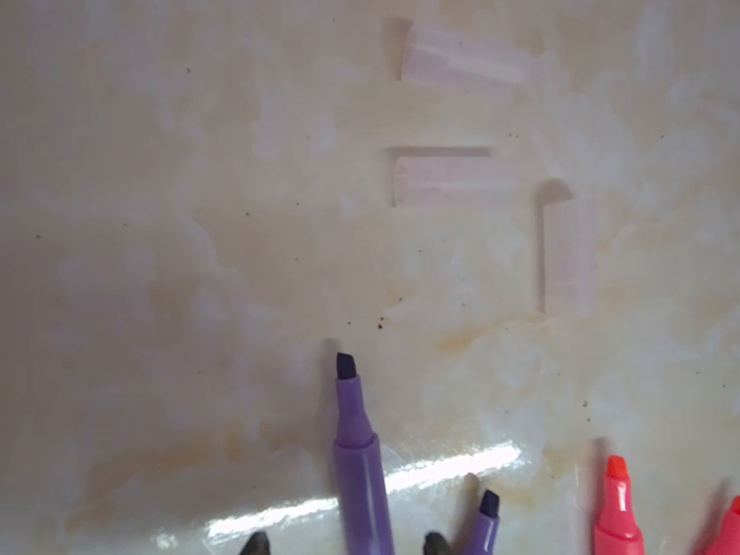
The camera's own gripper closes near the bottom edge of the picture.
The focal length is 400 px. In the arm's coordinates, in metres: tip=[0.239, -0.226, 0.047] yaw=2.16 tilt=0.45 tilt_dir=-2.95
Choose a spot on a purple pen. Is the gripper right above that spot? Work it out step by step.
Purple pen: pixel (356, 451)
Going straight down, the gripper lands at: (325, 481)
Offset right in the picture ≈ 0.008 m
Offset up in the picture ≈ 0.012 m
Picture right, in the arm's axes = (cos(yaw), sin(yaw)) = (cos(2.16), sin(2.16)) = (-0.556, 0.831)
Picture up, in the arm's axes = (-sin(yaw), cos(yaw)) = (-0.831, -0.556)
Move = offset right × picture right + offset up × picture up = 0.008 × (-0.556, 0.831) + 0.012 × (-0.831, -0.556) = (-0.014, 0.000) m
Goal = tip + move = (0.239, -0.226) + (-0.014, 0.000) = (0.225, -0.226) m
Distance to move = √((-0.014)² + 0.000²) = 0.014 m
Lined up (within 0.02 m)? 0.014 < 0.02, so yes
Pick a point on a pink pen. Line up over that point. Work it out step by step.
Pink pen: pixel (618, 540)
Going straight down, the gripper lands at: (325, 481)
Offset right in the picture ≈ 0.103 m
Offset up in the picture ≈ -0.023 m
Picture right, in the arm's axes = (cos(yaw), sin(yaw)) = (cos(2.16), sin(2.16)) = (-0.556, 0.831)
Picture up, in the arm's axes = (-sin(yaw), cos(yaw)) = (-0.831, -0.556)
Move = offset right × picture right + offset up × picture up = 0.103 × (-0.556, 0.831) + (-0.023) × (-0.831, -0.556) = (-0.038, 0.098) m
Goal = tip + move = (0.239, -0.226) + (-0.038, 0.098) = (0.201, -0.128) m
Distance to move = √((-0.038)² + 0.098²) = 0.105 m
Lined up before the move (within 0.02 m)? 0.105 ≥ 0.02, so no
